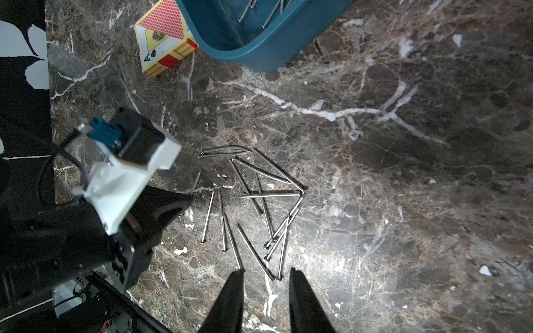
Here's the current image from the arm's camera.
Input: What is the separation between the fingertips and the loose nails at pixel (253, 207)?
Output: The loose nails at pixel (253, 207) is 12.6 centimeters away.
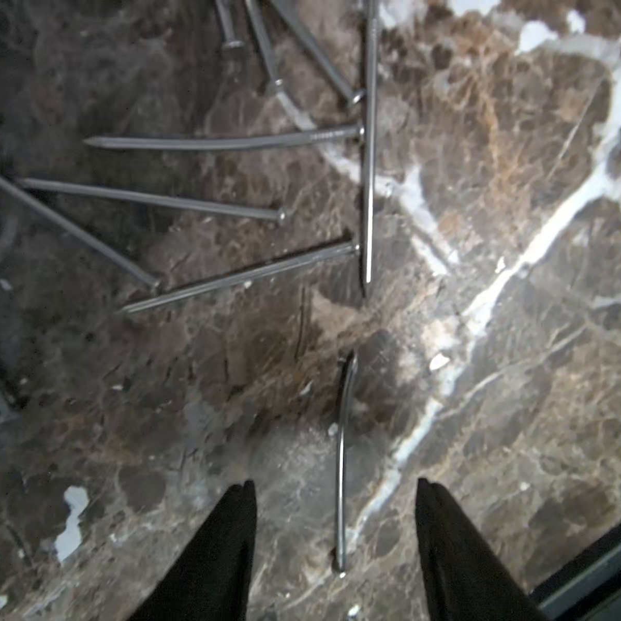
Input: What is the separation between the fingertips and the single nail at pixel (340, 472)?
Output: The single nail at pixel (340, 472) is 2.4 centimeters away.
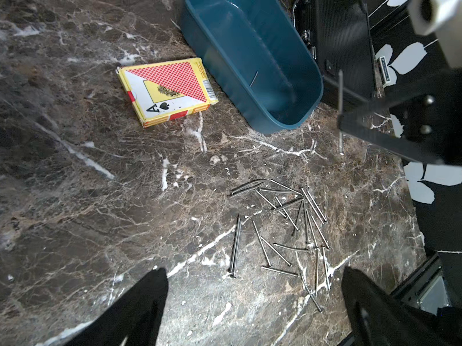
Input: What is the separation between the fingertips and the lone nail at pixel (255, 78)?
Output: The lone nail at pixel (255, 78) is 32.6 centimeters away.
